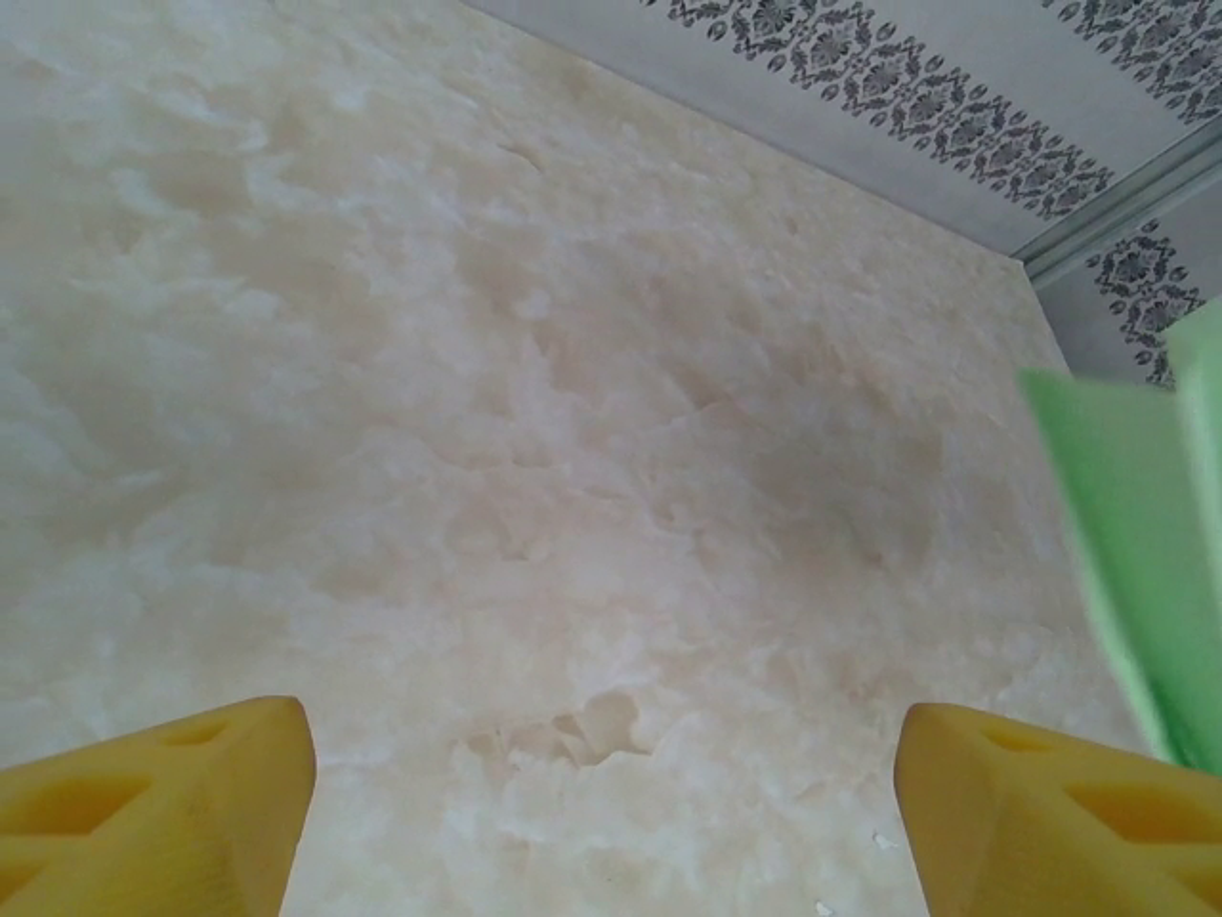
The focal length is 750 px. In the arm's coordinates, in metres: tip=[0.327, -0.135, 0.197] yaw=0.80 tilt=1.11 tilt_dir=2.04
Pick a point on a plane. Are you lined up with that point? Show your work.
Plane: at (1146, 554)
Where the gripper would land if lowered straight down: (272, 844)
Gap right in the image ≈ 0.190 m
Gap up in the image ≈ 0.073 m
Image right, in the arm's axes = (cos(yaw), sin(yaw)) = (cos(0.80), sin(0.80)) = (0.697, 0.717)
Image up, in the arm's axes = (-sin(yaw), cos(yaw)) = (-0.717, 0.697)
Move = gap right · image right + gap up · image up = 0.190 · (0.697, 0.717) + 0.073 · (-0.717, 0.697) = (0.080, 0.187) m
New position = tip + move = (0.327, -0.135) + (0.080, 0.187) = (0.407, 0.052) m
Length of the move = √(0.080² + 0.187²) = 0.203 m
Lined up (within 0.02 m)? 0.203 ≥ 0.02, so no
